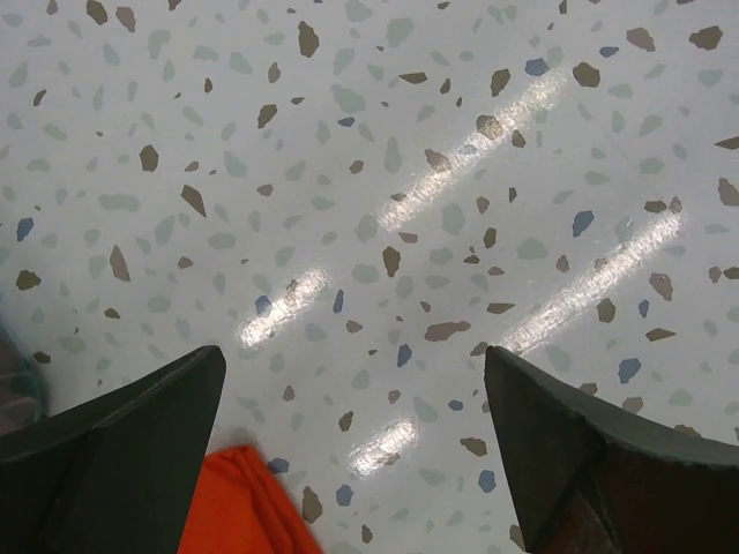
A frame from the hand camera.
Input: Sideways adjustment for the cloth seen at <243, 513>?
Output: left 7.9 cm
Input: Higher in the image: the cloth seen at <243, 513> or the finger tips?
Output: the finger tips
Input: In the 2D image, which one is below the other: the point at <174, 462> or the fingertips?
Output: the point at <174, 462>
